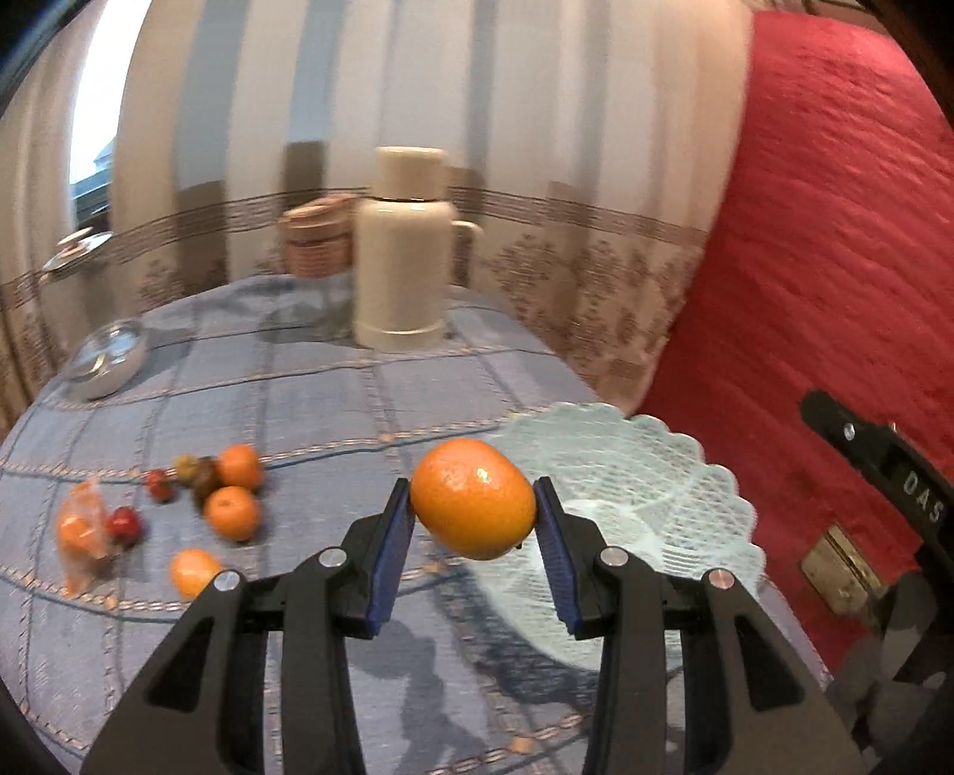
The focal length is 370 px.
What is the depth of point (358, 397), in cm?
35.2
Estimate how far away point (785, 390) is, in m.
0.681
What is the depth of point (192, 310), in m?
0.426
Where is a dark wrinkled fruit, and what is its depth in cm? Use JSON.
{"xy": [207, 480], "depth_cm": 21.1}
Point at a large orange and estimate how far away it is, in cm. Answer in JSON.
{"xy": [475, 501], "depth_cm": 9.5}
